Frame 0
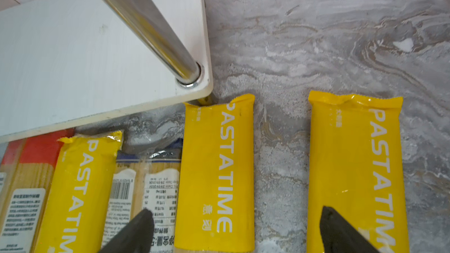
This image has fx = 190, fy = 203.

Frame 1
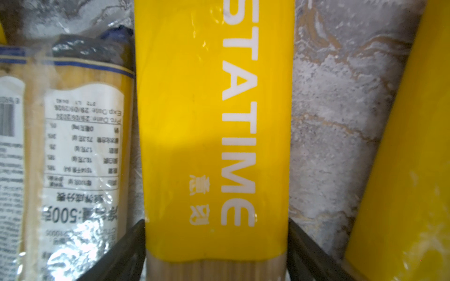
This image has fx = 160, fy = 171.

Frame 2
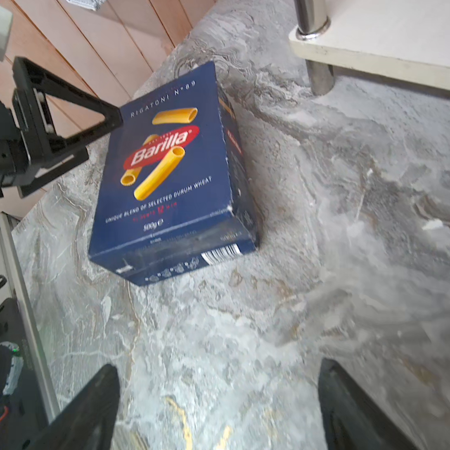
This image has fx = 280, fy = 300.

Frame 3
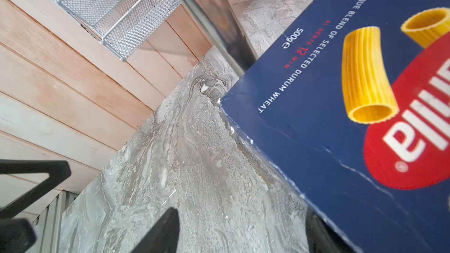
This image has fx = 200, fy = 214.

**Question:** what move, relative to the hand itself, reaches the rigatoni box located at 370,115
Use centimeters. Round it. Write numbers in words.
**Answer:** Six centimetres to the right; four centimetres up; one centimetre forward

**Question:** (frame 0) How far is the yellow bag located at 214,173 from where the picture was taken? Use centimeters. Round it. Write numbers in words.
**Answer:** Twenty-one centimetres

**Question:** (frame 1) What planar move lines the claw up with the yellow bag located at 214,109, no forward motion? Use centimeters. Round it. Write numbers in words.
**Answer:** Zero centimetres to the right; seven centimetres up

